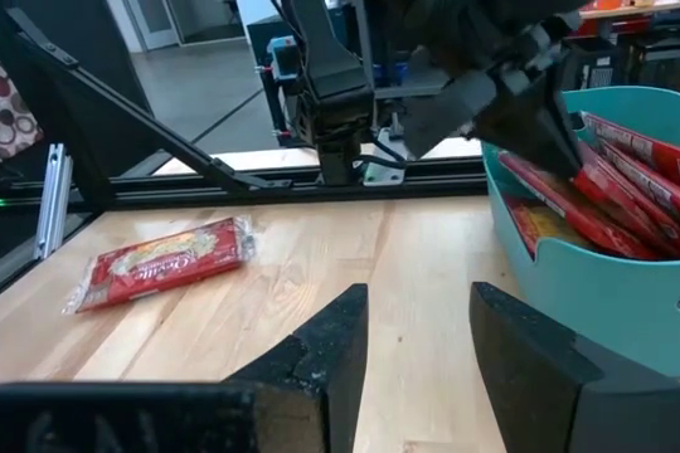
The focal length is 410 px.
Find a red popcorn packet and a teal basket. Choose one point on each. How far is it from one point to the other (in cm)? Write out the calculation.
Red popcorn packet: pixel (154, 266), depth: about 42.9 cm
Teal basket: pixel (610, 296), depth: about 22.5 cm
Offset across the image: about 36.8 cm
Depth offset = 42.9 - 22.5 = 20.4 cm
Total distance = sqrt(offset across the image^2 + depth offset^2) = sqrt(36.8^2 + 20.4^2) = 42.1 cm
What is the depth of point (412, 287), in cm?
37.5
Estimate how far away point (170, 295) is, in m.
0.409
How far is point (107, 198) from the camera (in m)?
0.577
